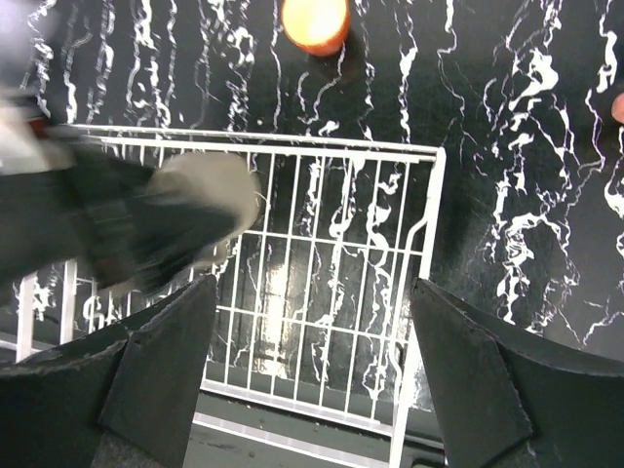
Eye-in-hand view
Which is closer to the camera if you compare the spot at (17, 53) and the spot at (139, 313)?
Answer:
spot at (139, 313)
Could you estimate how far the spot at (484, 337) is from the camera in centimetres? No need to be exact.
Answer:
9
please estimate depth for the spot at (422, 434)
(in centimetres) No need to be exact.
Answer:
41
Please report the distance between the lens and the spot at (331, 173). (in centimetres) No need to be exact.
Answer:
41
